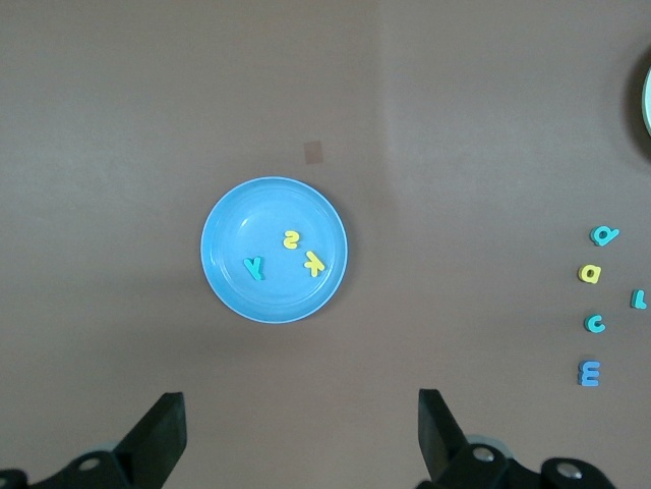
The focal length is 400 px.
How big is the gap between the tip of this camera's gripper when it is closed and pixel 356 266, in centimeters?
39.4

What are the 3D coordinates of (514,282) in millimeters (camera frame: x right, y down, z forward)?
(260, 47, 550)

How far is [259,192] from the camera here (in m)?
0.53

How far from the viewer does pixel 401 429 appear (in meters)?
0.58

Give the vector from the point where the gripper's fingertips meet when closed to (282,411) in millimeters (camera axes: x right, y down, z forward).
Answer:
(-58, 176, 413)

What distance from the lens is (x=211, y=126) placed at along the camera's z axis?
0.54 meters

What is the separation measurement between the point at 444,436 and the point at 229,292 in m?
0.46

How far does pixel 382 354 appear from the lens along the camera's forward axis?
1.853 feet

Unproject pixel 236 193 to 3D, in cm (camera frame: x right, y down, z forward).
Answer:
(-12.3, -7.5, 52.6)

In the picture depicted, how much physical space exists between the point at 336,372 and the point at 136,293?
309 millimetres

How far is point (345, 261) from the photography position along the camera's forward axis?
1.738ft

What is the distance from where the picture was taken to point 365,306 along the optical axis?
55.9 cm

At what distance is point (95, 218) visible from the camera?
556 millimetres

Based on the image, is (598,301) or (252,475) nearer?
(598,301)

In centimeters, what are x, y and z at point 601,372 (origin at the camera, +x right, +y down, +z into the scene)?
(39.1, 17.7, 56.0)

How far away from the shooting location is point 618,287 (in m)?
0.55

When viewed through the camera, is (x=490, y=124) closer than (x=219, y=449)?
Yes

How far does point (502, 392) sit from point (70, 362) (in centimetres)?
63.5

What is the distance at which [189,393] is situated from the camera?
0.58 m

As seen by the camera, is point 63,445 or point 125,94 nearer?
point 125,94

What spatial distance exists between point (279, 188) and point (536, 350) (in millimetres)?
429

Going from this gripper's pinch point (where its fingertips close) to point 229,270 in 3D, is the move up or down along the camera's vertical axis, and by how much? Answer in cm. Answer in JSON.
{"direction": "up", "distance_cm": 3.2}

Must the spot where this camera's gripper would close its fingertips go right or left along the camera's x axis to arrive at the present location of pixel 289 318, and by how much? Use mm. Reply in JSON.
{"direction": "left", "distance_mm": 44}

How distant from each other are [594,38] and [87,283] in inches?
30.45

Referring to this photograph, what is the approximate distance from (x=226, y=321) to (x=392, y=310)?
0.24m
